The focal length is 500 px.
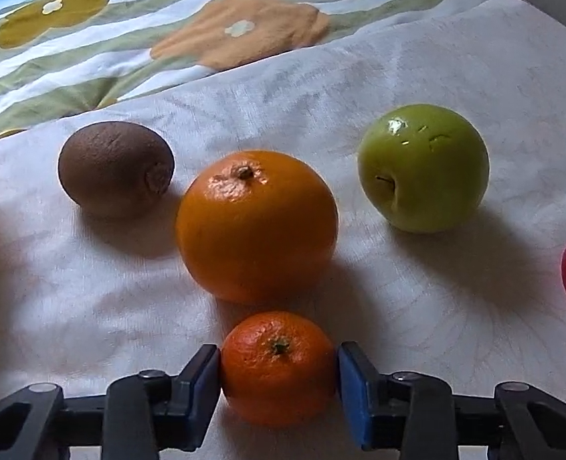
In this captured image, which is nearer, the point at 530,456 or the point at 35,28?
the point at 530,456

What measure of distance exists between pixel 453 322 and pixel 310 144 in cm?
12.2

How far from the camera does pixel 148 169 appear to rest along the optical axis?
0.718 ft

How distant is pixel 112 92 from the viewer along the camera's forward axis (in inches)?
27.17

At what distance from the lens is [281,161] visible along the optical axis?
0.182m

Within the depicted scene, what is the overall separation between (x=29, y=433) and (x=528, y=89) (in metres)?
0.316

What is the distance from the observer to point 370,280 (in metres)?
0.196

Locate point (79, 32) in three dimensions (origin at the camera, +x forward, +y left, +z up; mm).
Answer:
(824, 377, 370)

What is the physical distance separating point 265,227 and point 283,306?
3.7 centimetres

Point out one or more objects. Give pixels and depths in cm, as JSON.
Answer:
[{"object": "white cloth", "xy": [525, 126], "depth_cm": 25.8}]

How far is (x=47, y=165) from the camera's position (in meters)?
0.265

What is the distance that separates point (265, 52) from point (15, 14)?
0.655 m

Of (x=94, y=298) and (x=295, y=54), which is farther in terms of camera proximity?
(x=295, y=54)

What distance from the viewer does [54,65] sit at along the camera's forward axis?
0.756 meters

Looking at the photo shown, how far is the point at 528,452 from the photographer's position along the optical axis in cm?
7.0

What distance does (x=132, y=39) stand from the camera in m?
0.788

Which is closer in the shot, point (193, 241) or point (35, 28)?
point (193, 241)

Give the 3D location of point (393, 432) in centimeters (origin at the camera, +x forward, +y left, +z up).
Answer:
(10.0, -2.4, -4.4)
